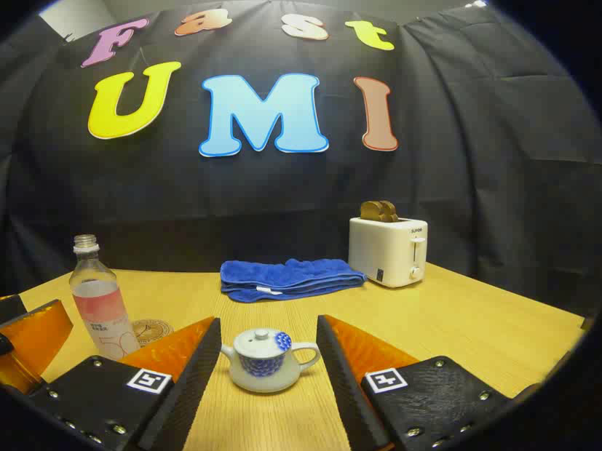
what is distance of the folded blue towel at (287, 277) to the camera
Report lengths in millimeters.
Close to 530mm.
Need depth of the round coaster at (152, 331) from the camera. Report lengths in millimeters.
About 271mm.
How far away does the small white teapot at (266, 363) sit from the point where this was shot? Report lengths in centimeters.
I'd estimate 18.4cm.
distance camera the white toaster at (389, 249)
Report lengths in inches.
About 19.1in from the camera.
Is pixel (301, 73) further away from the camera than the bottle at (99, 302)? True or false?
true
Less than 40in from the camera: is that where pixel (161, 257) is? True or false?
true
